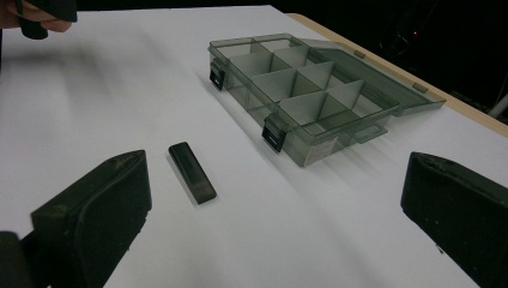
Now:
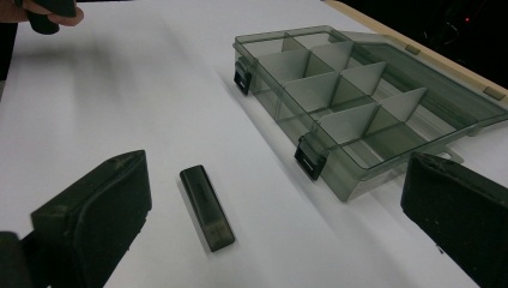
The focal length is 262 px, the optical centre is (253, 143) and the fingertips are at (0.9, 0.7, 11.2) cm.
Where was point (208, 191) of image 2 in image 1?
[193, 160]
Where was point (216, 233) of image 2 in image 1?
[201, 190]
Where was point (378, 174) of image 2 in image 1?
[324, 141]
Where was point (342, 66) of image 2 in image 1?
[299, 65]
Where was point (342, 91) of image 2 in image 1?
[299, 85]
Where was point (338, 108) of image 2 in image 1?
[295, 95]
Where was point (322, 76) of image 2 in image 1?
[282, 71]
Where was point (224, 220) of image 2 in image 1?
[207, 181]
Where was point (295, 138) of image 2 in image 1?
[262, 121]
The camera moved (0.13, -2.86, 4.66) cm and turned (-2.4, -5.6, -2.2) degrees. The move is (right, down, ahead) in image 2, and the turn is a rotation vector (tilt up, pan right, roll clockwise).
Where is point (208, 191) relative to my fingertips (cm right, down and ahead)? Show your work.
In image 1: (193, 160)
Lens distortion: small
With the camera's turn undone = (193, 160) rotated by (2.4, 5.6, 2.2) degrees = (219, 147)
Shift in y = 147 - 191 = -44 px
Pixels from centre = 147 - 143 = 4 px
Depth = (focal length × move down - pixels from centre × move ahead) / shift = (262 × (-2.86) - 4 × 4.66) / (-44) = (-749.32 - 18.64) / (-44) = -767.96 / (-44) = 17.5 cm
Right of the camera = (x - centre x) × depth / focal length = (208 - 253) × 17.5 / 262 = -3.0 cm
Down from the camera = (y - centre y) × depth / focal length = (191 - 143) × 17.5 / 262 = 3.2 cm
Offset = (right, down, depth) - fingertips = (-3.0, 3.2, 17.5) - (0.9, 0.7, 11.2) = (-3.9, 2.5, 6.3) cm
Between the fingers? no
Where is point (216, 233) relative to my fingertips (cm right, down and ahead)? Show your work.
In image 1: (201, 190)
Lens distortion: small
With the camera's turn undone = (201, 190) rotated by (2.4, 5.6, 2.2) degrees = (226, 177)
Shift in y = 177 - 233 = -56 px
Pixels from centre = 177 - 143 = 34 px
Depth = (focal length × move down - pixels from centre × move ahead) / shift = (262 × (-2.86) - 34 × 4.66) / (-56) = (-749.32 - 158.44) / (-56) = -907.76 / (-56) = 16.2 cm
Right of the camera = (x - centre x) × depth / focal length = (216 - 253) × 16.2 / 262 = -2.3 cm
Down from the camera = (y - centre y) × depth / focal length = (233 - 143) × 16.2 / 262 = 5.6 cm
Offset = (right, down, depth) - fingertips = (-2.3, 5.6, 16.2) - (0.9, 0.7, 11.2) = (-3.2, 4.9, 5.0) cm
Between the fingers? no
